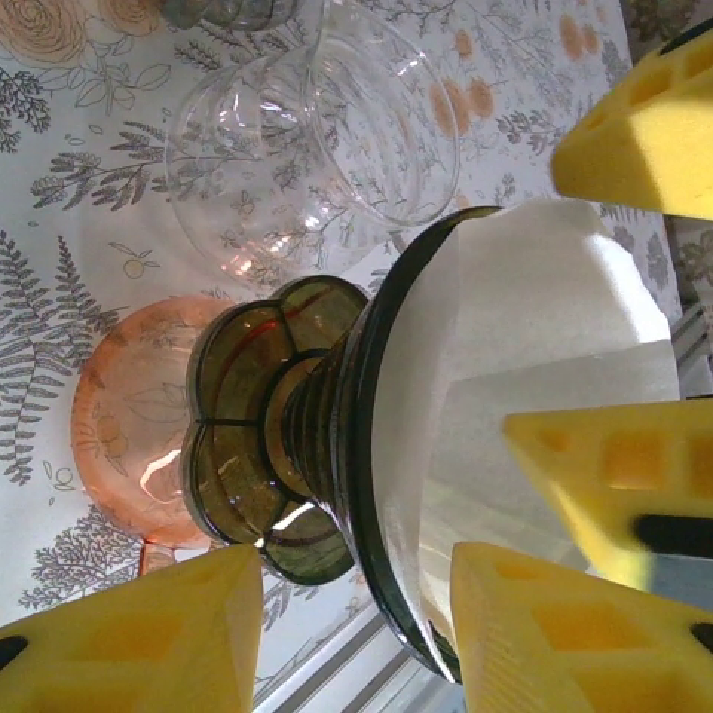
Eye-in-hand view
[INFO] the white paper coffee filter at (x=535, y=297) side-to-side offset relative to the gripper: right by 3.3 centimeters
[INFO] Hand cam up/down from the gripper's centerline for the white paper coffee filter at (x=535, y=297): up
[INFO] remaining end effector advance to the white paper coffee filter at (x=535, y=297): 3.2 centimeters
